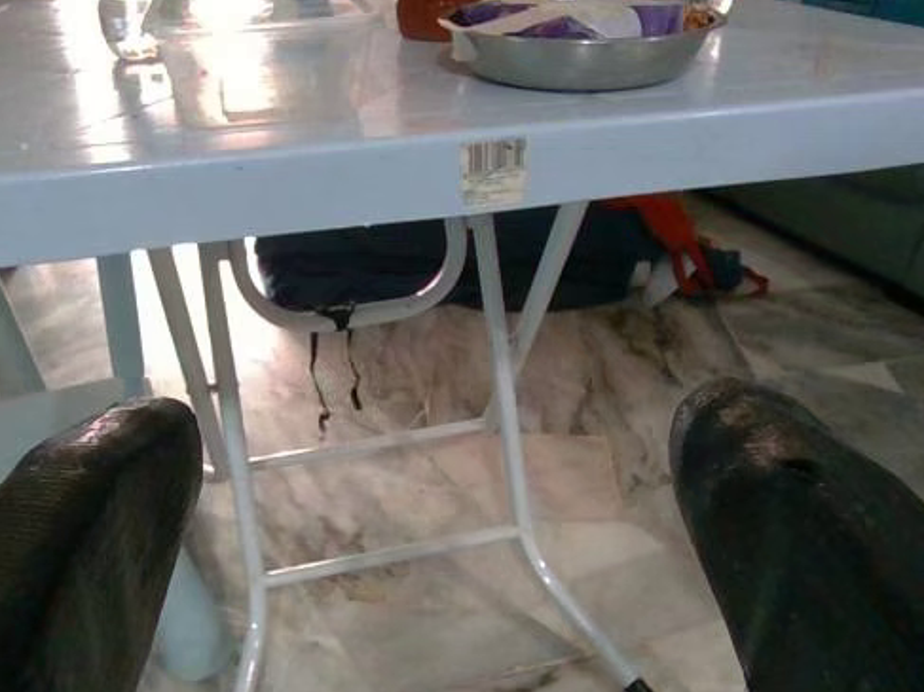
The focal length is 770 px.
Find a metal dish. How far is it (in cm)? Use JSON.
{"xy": [566, 65], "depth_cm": 40.8}
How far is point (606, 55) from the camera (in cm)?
40.3
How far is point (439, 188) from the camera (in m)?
0.371
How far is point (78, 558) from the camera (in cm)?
6.6
